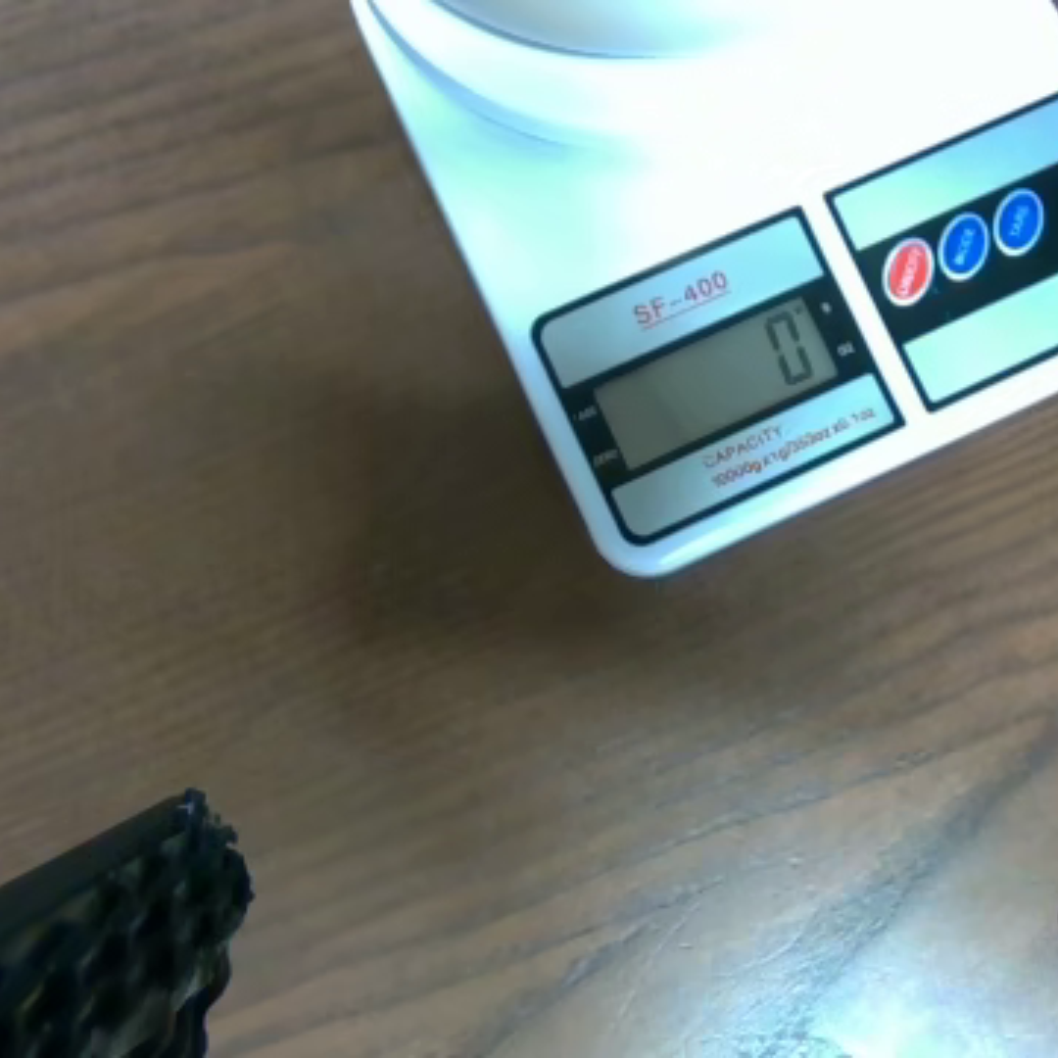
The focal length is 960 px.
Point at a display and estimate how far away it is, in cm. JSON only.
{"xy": [736, 371], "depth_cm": 21.2}
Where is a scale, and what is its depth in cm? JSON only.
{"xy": [809, 221], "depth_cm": 21.6}
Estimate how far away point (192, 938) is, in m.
0.095
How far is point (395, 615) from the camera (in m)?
0.219
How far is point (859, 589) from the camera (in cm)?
22.0
